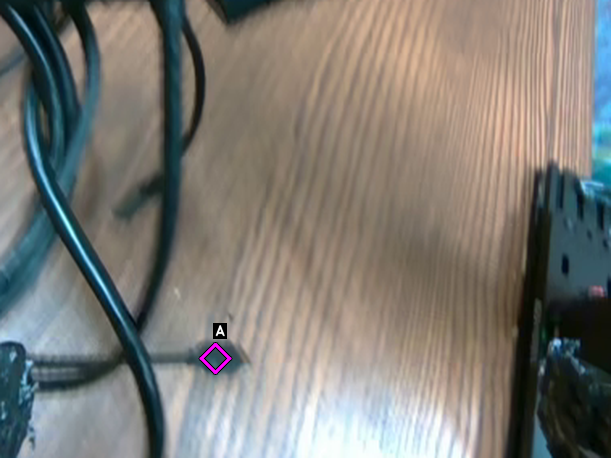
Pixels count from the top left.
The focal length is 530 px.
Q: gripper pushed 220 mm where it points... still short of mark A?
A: no
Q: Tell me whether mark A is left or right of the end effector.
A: Left, I think.
